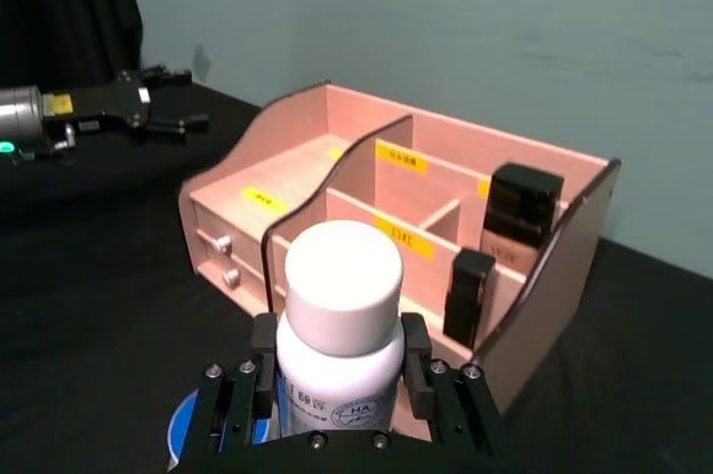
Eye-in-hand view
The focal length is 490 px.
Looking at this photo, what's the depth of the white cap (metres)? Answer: around 0.135 metres
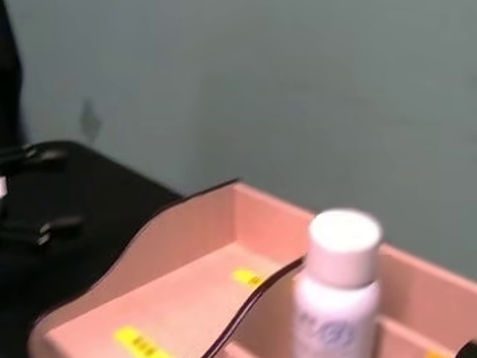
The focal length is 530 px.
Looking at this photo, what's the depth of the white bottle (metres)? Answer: around 0.251 metres
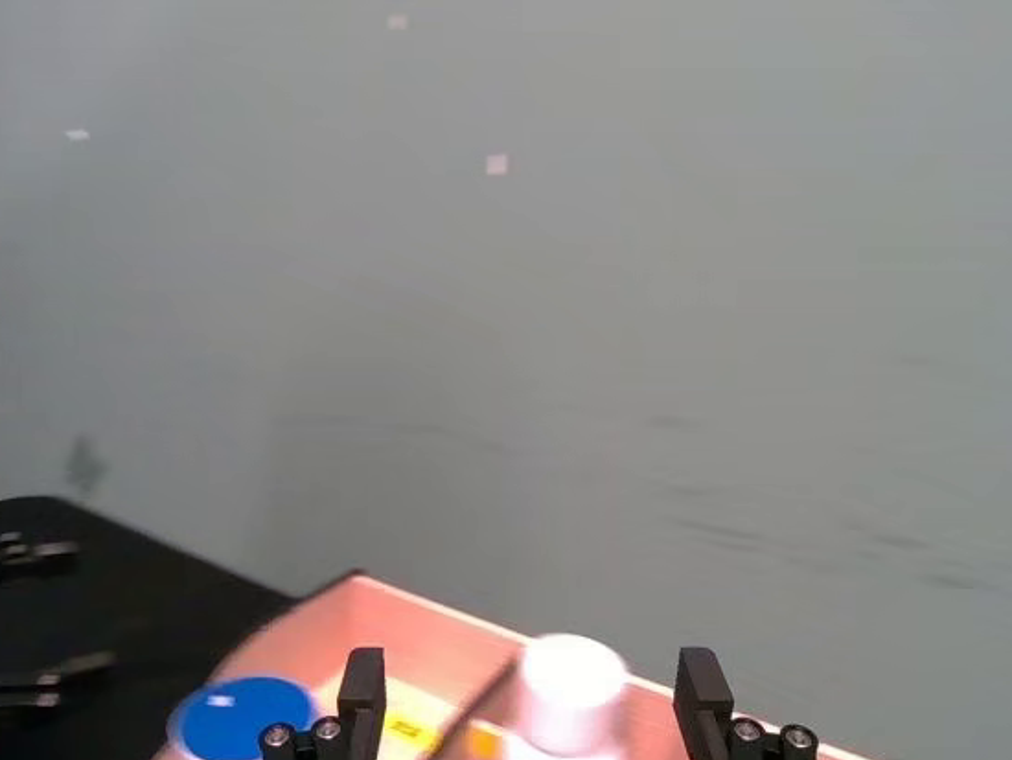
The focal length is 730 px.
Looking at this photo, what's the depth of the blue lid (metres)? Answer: around 0.270 metres
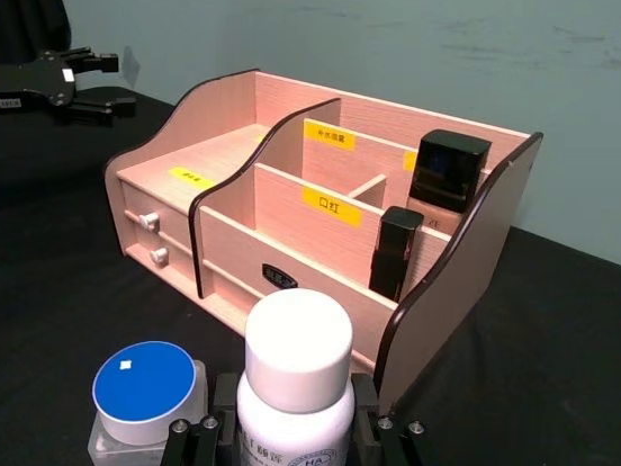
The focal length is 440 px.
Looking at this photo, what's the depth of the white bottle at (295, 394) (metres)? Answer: around 0.129 metres
